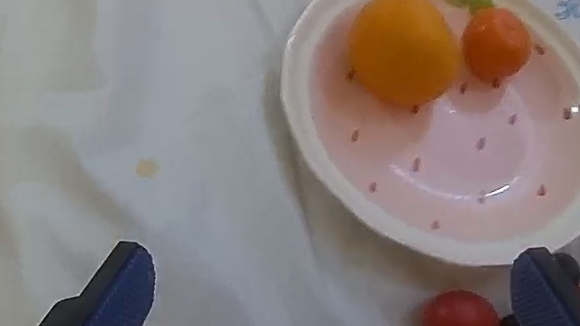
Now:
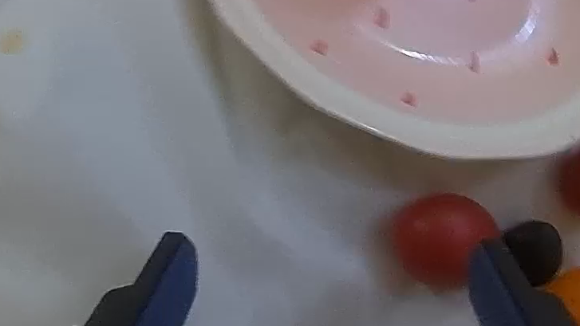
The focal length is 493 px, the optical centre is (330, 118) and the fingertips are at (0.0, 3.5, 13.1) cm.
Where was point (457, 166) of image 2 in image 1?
[469, 271]
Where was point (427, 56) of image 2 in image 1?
[448, 194]
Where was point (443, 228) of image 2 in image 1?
[458, 314]
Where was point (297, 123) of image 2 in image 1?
[357, 242]
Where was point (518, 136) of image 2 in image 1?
[513, 249]
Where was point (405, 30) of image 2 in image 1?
[433, 174]
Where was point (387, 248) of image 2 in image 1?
out of view
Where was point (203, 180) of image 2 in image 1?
[291, 280]
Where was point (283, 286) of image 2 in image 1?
out of view
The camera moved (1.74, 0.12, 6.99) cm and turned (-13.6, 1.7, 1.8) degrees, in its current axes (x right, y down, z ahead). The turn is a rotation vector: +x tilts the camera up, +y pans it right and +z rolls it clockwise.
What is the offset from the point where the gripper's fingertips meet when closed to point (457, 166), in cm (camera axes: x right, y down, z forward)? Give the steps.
Same point in image 1: (469, 271)
Lens distortion: too large to triangulate
Depth ≈ 17.0 cm
Right of the camera = (x − centre x) × depth ÷ focal length = (457 − 330) × 17.0 ÷ 493 = 4.4 cm
Down from the camera = (y − centre y) × depth ÷ focal length = (166 − 118) × 17.0 ÷ 493 = 1.7 cm
Offset = (right, down, depth) − fingertips = (4.4, 1.7, 17.0) − (0.0, 3.5, 13.1) = (4.4, -1.8, 3.9) cm
Would the fingertips close on that exact spot? no
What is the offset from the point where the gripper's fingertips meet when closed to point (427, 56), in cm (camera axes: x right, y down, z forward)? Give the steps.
Same point in image 1: (448, 194)
Lens distortion: too large to triangulate
Depth ≈ 18.7 cm
Right of the camera = (x − centre x) × depth ÷ focal length = (427 − 330) × 18.7 ÷ 493 = 3.7 cm
Down from the camera = (y − centre y) × depth ÷ focal length = (56 − 118) × 18.7 ÷ 493 = -2.4 cm
Offset = (right, down, depth) − fingertips = (3.7, -2.4, 18.7) − (0.0, 3.5, 13.1) = (3.7, -5.9, 5.6) cm
Would the fingertips close on that exact spot? no
